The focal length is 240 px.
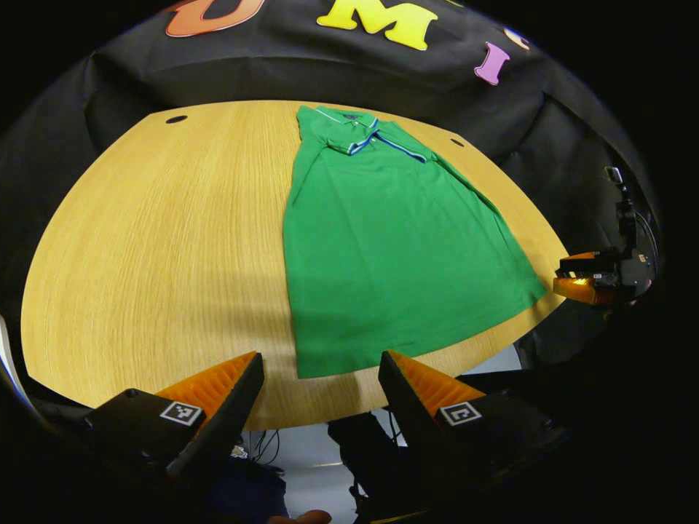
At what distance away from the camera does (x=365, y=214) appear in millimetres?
251

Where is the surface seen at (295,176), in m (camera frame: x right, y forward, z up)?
(-0.064, 0.261, 0.119)

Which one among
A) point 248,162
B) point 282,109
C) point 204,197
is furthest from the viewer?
point 282,109

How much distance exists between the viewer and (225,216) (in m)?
0.203

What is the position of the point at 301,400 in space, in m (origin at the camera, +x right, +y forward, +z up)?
(-0.031, 0.132, -0.109)

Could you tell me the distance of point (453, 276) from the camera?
0.235m

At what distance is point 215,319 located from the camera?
5.76 inches

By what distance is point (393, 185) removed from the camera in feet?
0.999

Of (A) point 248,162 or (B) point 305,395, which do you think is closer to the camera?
(B) point 305,395

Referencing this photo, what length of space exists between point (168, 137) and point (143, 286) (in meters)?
0.353

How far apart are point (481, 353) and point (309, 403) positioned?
0.562 ft

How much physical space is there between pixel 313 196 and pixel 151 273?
188mm

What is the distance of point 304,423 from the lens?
0.122m

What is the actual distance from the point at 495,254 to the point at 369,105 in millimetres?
644

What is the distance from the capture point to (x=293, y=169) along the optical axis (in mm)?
274

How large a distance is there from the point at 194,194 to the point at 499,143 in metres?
1.161

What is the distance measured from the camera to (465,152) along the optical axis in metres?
0.563

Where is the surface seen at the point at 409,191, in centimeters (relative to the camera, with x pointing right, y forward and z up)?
(8.6, 30.7, 11.3)

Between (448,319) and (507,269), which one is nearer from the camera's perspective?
(448,319)

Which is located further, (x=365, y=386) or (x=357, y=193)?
(x=357, y=193)

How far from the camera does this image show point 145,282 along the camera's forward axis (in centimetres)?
13.9

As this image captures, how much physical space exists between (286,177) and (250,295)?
174 millimetres

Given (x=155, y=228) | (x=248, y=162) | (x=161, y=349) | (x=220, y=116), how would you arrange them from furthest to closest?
(x=220, y=116) → (x=248, y=162) → (x=155, y=228) → (x=161, y=349)
